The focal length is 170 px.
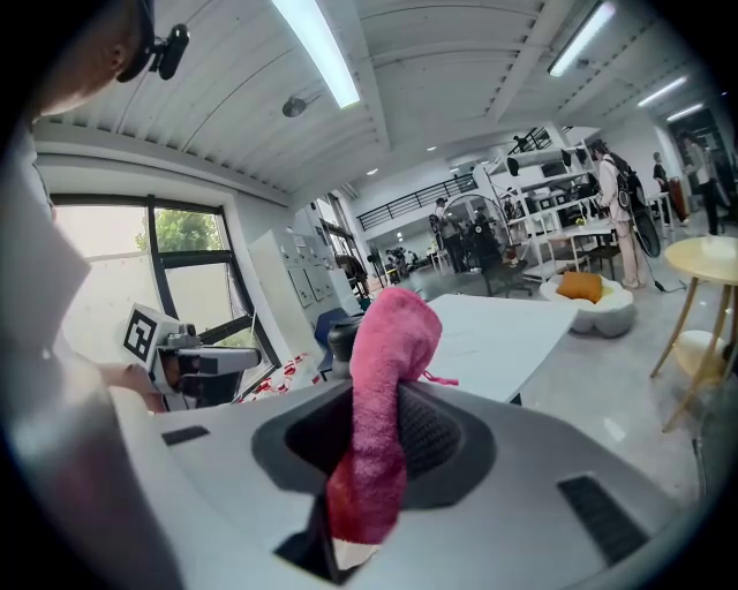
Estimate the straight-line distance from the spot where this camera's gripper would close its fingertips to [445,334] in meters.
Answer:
0.517

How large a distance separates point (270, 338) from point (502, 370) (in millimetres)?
2255

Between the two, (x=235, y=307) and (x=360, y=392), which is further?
(x=235, y=307)

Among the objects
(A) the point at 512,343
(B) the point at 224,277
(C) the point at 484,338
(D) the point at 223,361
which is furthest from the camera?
(B) the point at 224,277

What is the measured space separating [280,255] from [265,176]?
147.3 centimetres

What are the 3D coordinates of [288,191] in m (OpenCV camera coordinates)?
(-1.553, -1.800, 2.652)

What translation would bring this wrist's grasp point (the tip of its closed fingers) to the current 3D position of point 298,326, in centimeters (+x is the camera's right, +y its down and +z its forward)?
(-83.7, 31.6, 166.3)

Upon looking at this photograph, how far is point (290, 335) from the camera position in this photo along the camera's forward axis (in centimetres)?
181.8

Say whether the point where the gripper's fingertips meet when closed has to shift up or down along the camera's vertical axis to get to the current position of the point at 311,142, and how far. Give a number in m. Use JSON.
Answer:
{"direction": "up", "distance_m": 2.025}

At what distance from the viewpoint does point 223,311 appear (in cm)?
167.1

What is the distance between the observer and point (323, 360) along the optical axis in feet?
5.339

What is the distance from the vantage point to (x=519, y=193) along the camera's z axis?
5.497 feet

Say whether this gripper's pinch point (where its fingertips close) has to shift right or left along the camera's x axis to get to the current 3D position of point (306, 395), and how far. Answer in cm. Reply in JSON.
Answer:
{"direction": "left", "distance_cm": 2.7}

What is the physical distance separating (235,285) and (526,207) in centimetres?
377.4

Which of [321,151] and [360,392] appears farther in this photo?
[321,151]

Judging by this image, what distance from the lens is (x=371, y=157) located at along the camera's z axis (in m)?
2.316

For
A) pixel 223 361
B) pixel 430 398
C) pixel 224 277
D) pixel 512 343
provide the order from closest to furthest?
pixel 430 398
pixel 223 361
pixel 512 343
pixel 224 277

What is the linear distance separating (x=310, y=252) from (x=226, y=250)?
107.5 centimetres

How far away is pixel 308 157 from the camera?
2.030 m

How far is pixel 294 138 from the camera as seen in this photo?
158.7 cm

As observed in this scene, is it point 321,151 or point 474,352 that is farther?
point 321,151

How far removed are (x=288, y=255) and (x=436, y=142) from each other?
2.760 metres

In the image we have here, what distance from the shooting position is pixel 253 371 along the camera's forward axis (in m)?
1.703

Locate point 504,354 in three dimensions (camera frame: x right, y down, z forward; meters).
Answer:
(0.302, 0.146, 0.342)

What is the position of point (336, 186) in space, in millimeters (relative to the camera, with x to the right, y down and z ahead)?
(-663, -1777, 2589)

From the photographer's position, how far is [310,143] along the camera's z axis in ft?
5.858

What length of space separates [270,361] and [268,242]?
1.441m
